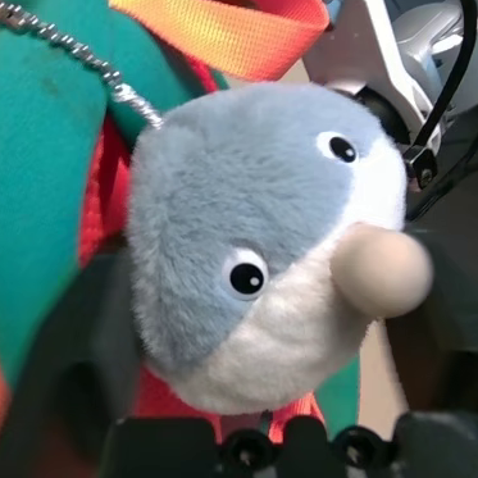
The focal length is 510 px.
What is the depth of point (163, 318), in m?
0.09
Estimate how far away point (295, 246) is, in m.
0.08
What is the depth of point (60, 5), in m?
0.12
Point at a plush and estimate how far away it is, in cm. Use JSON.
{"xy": [271, 251], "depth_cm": 8.3}
